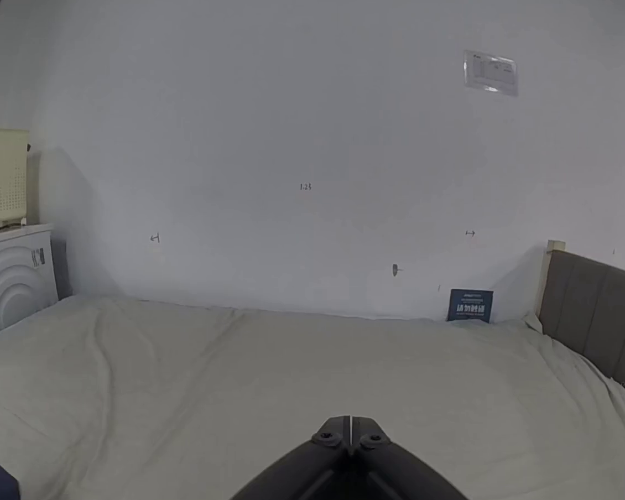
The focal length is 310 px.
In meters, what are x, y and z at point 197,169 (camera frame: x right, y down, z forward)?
(-0.457, -0.323, 1.180)

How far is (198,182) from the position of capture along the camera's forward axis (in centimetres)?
118.7

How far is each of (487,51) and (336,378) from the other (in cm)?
127.9

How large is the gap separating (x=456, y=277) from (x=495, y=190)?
366 mm

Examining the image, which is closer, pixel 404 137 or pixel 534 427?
pixel 534 427

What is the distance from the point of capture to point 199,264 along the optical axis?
48.26 inches

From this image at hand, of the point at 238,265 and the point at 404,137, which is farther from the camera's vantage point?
the point at 238,265

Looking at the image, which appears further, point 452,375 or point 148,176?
point 148,176

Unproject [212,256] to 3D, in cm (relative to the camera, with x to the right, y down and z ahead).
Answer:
(-39.9, 2.1, 121.4)

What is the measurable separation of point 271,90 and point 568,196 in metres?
1.238

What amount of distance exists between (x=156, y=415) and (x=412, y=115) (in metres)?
1.168

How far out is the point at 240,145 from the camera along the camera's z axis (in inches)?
45.04

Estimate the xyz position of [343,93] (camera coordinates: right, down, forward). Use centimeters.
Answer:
(9.9, -57.6, 106.5)

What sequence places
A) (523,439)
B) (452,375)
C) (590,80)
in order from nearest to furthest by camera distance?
(523,439)
(452,375)
(590,80)

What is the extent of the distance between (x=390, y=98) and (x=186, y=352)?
1.060 metres

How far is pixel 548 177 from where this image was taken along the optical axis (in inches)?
38.74

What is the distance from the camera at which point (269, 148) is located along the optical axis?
113.0 cm

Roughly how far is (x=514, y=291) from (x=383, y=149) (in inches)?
29.45

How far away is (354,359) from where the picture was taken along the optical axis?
0.779 m

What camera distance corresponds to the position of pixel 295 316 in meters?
1.096

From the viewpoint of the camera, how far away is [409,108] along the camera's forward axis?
1.039 metres

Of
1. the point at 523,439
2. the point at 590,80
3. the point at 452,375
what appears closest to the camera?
the point at 523,439

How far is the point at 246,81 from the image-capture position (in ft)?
3.630
